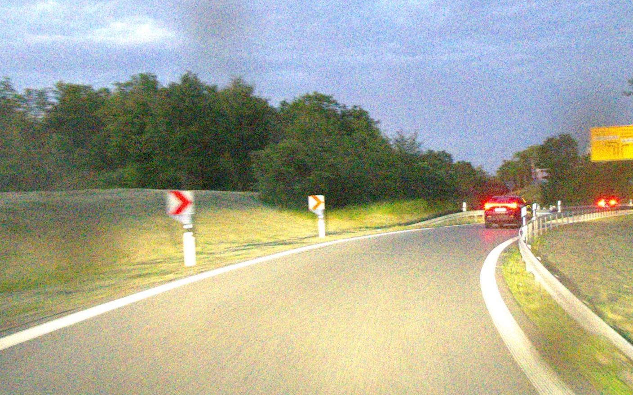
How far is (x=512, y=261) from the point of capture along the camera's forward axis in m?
18.0

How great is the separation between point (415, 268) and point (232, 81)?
33.4 meters

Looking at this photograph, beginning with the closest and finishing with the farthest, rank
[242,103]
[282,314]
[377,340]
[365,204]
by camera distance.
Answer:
1. [377,340]
2. [282,314]
3. [365,204]
4. [242,103]

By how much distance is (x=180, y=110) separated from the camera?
3956 centimetres

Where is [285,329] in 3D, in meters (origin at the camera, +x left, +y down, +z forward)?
(0.38, 1.51, 8.76)

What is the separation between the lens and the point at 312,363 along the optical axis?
6929mm

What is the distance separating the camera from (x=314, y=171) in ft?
122

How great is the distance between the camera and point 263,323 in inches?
358

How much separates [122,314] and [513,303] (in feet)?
19.0

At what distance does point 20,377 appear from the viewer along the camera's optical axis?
251 inches

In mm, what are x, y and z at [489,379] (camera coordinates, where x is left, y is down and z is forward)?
(-1519, 1526, 6276)

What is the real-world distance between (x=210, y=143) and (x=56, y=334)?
3171 cm

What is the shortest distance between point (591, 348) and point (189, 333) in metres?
4.43

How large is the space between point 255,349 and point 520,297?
5.95 m

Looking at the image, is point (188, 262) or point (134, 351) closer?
point (134, 351)

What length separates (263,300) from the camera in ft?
36.8

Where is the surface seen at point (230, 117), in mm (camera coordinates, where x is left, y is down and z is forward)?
(4902, -4369, 41917)

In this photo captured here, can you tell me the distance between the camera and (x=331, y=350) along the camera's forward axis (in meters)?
7.53

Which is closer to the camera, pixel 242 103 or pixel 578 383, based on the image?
pixel 578 383

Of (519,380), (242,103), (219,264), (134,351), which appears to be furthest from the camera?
(242,103)

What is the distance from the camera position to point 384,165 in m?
54.6

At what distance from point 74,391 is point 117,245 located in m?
12.6

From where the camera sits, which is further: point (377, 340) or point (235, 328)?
point (235, 328)
